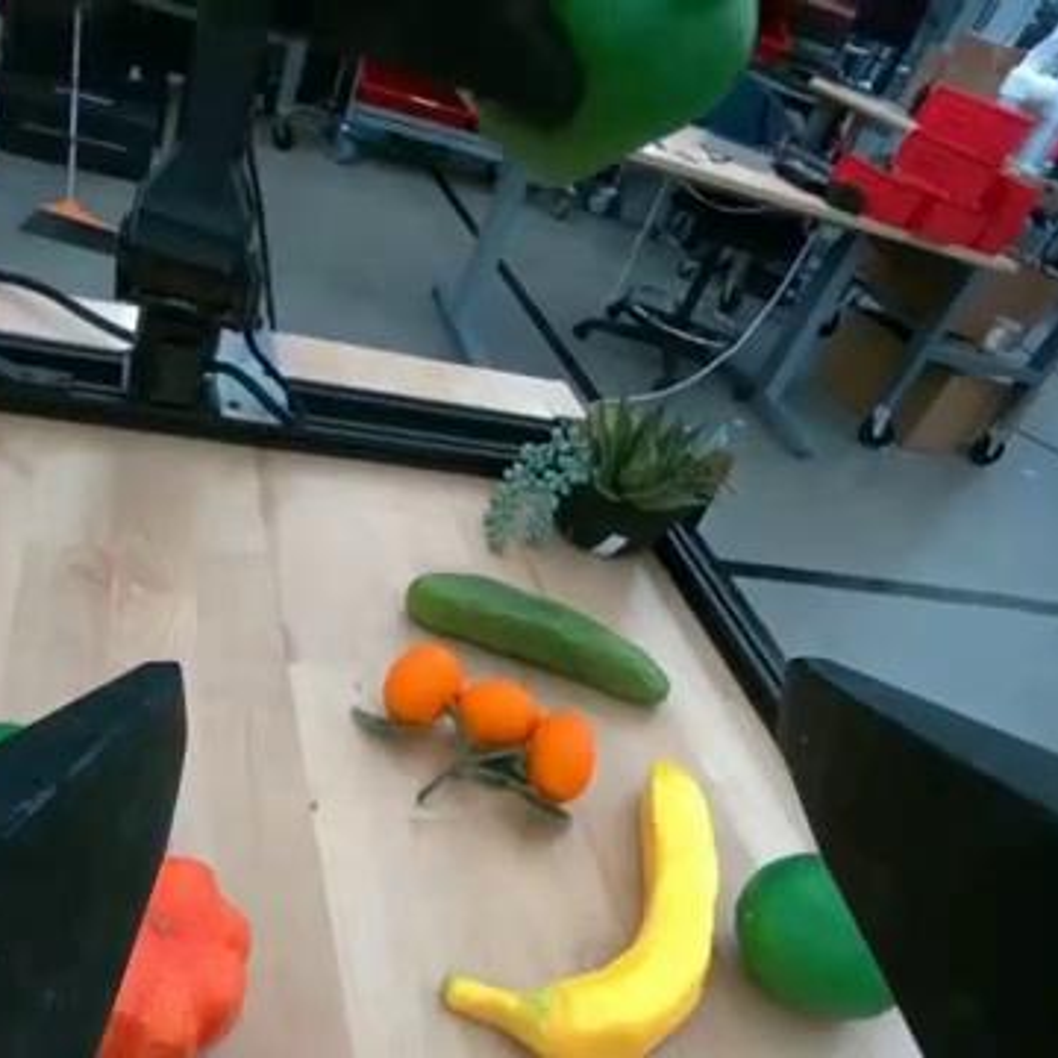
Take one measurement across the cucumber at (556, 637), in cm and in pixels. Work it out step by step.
Physical span ≈ 16.0 cm
Edge pixels: (409, 586), (664, 676)
Span in the image = √((664 − 409)² + (676 − 586)²) = 270 px
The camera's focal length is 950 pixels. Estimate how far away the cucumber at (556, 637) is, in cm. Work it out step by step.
Depth = focal length × physical span / span in the image = 950 × 16.0 / 270 = 56.3 cm
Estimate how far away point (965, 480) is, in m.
3.355
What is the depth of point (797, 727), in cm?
10.3
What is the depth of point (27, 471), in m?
0.572
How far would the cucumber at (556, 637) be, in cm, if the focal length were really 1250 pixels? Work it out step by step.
Depth = focal length × physical span / span in the image = 1250 × 16.0 / 270 = 74.1 cm
